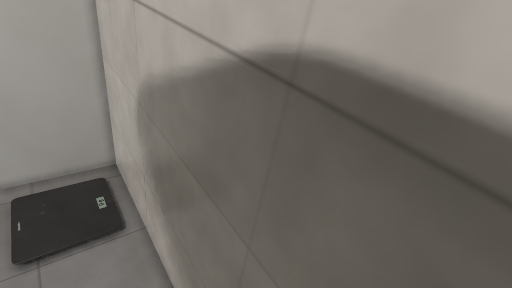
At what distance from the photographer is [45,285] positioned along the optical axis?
74.2 centimetres

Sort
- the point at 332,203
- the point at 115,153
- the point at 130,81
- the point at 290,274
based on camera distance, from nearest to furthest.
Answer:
the point at 332,203, the point at 290,274, the point at 130,81, the point at 115,153

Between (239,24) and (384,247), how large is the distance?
0.262 m

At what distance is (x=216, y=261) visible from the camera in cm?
48.7

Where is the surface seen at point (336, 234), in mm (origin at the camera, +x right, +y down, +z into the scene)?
(75, 84, 242)

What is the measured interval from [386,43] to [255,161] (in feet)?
0.635

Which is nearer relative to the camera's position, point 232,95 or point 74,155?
point 232,95

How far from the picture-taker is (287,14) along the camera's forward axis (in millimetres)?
236

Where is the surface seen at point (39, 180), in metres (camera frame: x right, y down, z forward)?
(-0.877, 0.148, 1.056)

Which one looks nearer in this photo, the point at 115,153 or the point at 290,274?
the point at 290,274

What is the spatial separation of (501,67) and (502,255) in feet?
0.343

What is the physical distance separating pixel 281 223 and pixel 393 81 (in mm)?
198

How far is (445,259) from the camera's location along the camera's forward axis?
17.2cm

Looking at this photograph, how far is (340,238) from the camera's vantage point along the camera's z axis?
0.239 m

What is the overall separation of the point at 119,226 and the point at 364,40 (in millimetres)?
990

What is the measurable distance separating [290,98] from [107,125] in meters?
1.080

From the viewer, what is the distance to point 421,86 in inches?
6.42

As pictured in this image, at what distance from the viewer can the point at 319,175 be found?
244 millimetres

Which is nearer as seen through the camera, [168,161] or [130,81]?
[168,161]

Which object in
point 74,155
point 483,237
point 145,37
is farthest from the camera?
point 74,155

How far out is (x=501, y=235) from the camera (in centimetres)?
14.7

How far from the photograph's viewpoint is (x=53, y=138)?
1.007 m

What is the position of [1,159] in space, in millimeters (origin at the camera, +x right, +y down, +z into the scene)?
(-919, 56, 941)
